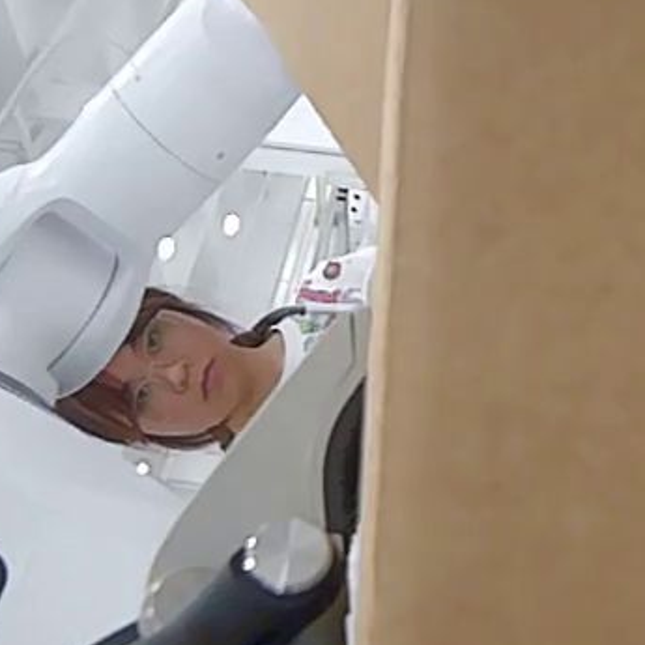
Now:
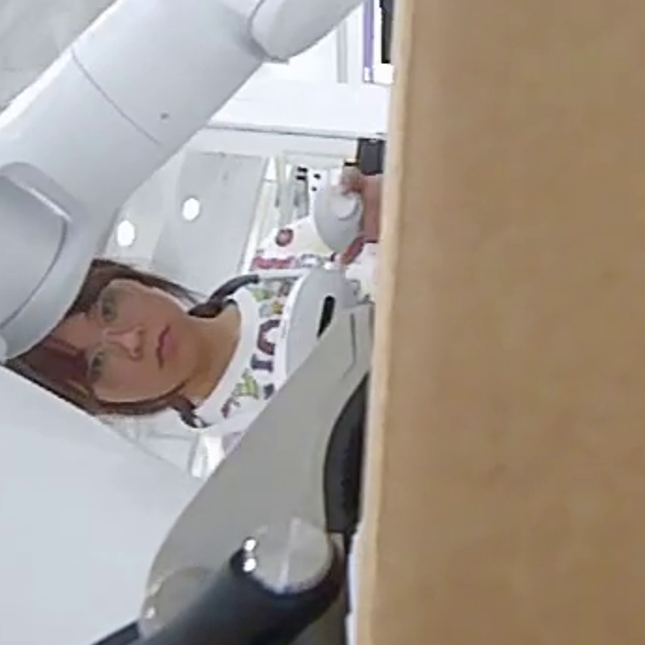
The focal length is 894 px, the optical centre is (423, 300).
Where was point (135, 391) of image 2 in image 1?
[180, 425]
